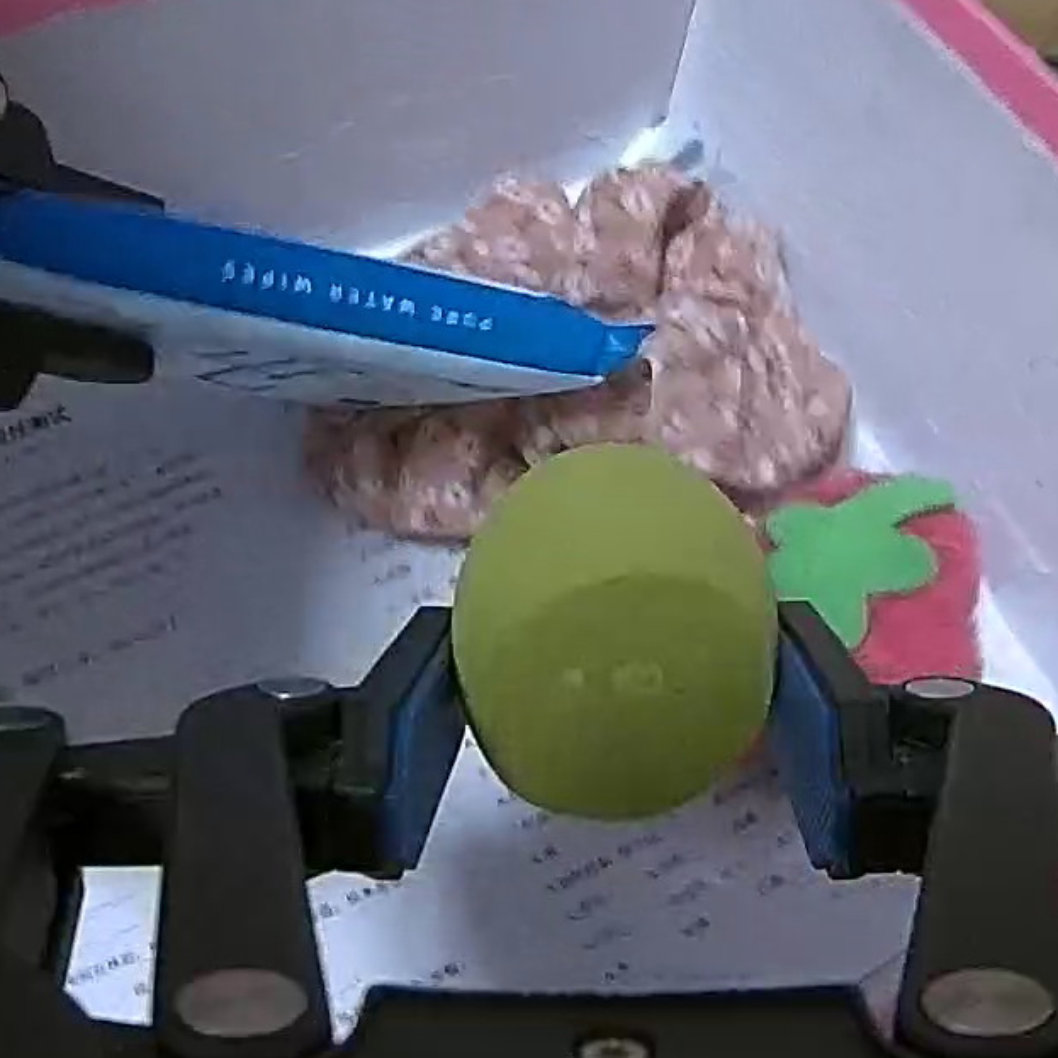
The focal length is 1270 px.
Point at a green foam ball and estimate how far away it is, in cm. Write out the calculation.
Pixel: (612, 654)
Edge pixels: (614, 445), (614, 821)
Size in pixels = 821 - 445 = 376 px
Real size ≈ 4.1 cm
Distance from the camera = focal length * real size / size in pixels = 1270 * 4.1 / 376 = 13.8 cm
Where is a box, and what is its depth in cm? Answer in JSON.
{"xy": [1055, 129], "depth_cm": 21.3}
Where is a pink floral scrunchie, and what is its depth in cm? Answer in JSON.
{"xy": [712, 318], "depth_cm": 25.2}
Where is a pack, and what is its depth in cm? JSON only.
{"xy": [355, 318], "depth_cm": 18.5}
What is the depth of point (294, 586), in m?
0.249
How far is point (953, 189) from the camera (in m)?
0.240
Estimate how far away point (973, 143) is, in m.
0.231
